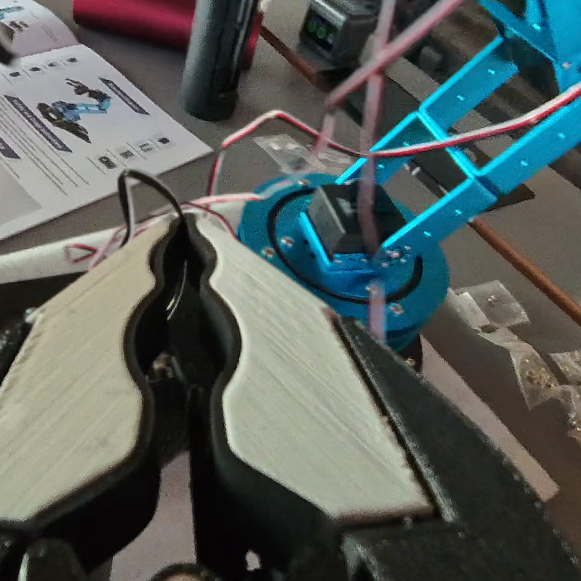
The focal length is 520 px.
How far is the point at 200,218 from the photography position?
125 mm

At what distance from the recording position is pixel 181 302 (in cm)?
32.3

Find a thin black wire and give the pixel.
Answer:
(162, 190)

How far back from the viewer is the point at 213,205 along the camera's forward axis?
1.250 feet

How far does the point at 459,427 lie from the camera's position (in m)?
0.082

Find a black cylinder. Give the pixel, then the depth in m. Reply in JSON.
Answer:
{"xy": [234, 1], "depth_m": 0.415}

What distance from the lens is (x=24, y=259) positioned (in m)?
0.314

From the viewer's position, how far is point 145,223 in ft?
1.221
